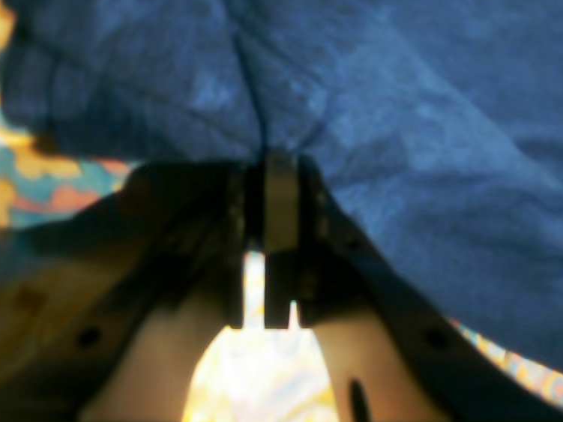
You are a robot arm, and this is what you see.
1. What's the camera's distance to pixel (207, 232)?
8.9 centimetres.
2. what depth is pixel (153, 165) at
10.8 centimetres.
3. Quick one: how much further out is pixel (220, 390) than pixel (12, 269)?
4.0 centimetres.
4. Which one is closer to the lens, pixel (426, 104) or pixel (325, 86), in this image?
Pixel (325, 86).
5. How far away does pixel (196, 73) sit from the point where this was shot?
10.9 centimetres.
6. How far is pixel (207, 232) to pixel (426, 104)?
10.3 centimetres.
